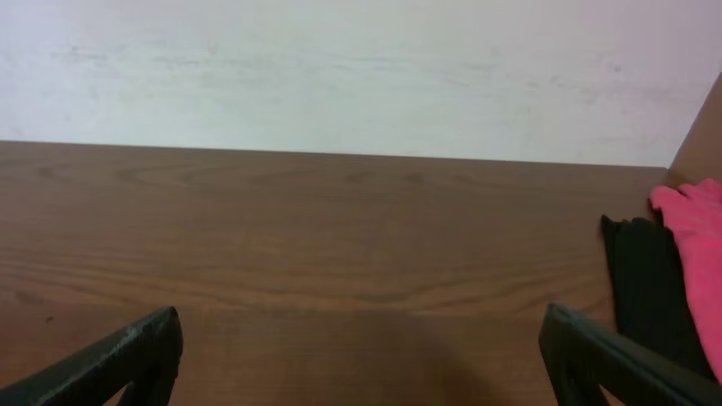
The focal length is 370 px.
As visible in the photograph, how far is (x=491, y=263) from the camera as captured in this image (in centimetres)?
38.5

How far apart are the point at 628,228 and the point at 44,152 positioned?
83.3 cm

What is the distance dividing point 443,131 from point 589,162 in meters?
0.26

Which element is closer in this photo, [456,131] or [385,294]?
[385,294]

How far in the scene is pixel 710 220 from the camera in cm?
44.9

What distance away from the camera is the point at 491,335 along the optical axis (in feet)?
1.00

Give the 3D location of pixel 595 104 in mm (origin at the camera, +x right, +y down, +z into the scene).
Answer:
(373, -153, 570)

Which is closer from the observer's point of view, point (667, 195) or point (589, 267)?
point (589, 267)

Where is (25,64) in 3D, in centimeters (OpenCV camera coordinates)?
(-50.2, -20.6, 54.8)

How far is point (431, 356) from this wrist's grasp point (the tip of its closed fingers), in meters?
0.22

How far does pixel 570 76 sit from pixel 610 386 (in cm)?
59.5

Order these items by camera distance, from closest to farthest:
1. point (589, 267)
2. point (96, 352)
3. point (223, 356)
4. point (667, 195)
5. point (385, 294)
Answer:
point (96, 352) → point (223, 356) → point (385, 294) → point (589, 267) → point (667, 195)

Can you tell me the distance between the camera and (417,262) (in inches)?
15.02

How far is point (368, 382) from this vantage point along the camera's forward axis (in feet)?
0.86

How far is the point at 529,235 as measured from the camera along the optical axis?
0.43 metres

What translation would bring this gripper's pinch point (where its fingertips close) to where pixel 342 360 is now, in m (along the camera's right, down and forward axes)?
(-0.011, 0.086, 0.183)

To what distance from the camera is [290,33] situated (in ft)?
1.72

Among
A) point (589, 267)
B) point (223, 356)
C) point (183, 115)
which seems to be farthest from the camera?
point (183, 115)

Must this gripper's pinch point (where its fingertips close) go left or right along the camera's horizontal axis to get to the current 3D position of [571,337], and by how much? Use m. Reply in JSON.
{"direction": "right", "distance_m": 0.049}

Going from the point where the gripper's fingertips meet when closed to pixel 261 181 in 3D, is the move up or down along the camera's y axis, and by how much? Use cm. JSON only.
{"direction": "up", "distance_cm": 6.4}

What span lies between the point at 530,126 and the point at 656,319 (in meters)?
0.36

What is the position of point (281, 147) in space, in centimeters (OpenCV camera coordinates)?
(-12.7, -9.1, 61.1)

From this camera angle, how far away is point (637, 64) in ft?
1.77

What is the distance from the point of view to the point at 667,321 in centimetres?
30.7

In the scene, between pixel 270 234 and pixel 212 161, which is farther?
pixel 212 161

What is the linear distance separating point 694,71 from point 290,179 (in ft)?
2.04

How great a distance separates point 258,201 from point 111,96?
1.061ft
